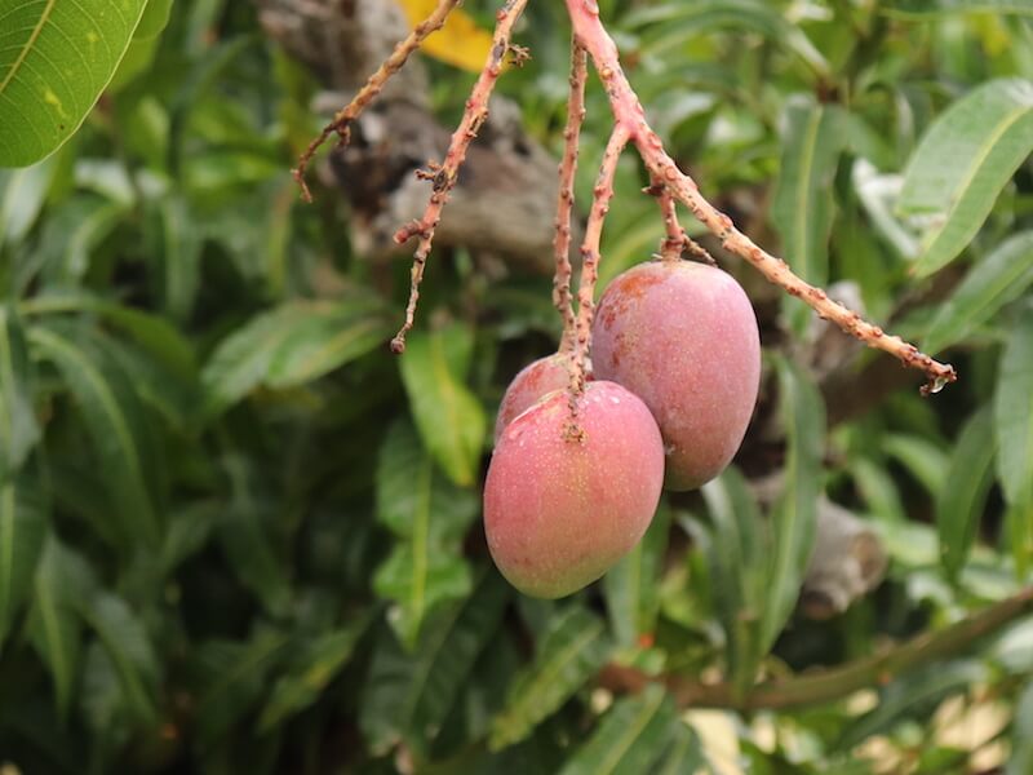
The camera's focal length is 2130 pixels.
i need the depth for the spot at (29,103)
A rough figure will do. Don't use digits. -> ninety centimetres
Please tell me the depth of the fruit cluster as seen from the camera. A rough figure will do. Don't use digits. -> eighty-three centimetres
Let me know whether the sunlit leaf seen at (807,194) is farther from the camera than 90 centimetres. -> yes
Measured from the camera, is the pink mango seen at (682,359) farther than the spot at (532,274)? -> no
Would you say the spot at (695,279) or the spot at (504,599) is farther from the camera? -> the spot at (504,599)
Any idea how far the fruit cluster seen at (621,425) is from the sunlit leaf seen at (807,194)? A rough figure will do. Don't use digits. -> sixty-four centimetres
